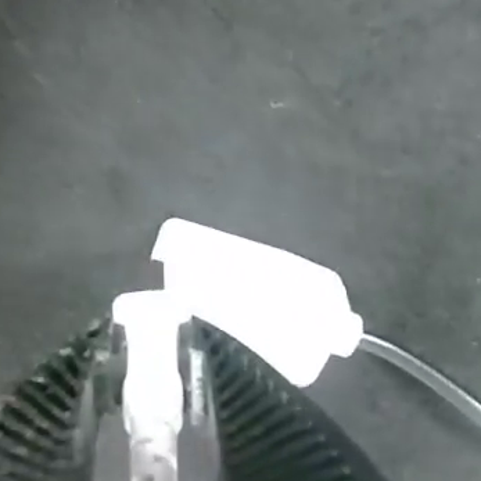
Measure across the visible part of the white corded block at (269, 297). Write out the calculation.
Physical span: about 6.4 cm
Edges: (164, 225), (350, 353)
Span in the image = sqrt((350 - 164)^2 + (353 - 225)^2) = 226 px
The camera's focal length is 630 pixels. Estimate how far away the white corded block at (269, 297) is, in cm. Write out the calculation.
Depth = focal length * physical span / span in the image = 630 * 6.4 / 226 = 17.8 cm
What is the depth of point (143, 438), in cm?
11.8
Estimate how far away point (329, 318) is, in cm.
17.0
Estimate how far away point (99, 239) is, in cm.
16.7
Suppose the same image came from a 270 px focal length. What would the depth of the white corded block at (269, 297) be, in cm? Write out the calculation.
Depth = focal length * physical span / span in the image = 270 * 6.4 / 226 = 7.6 cm
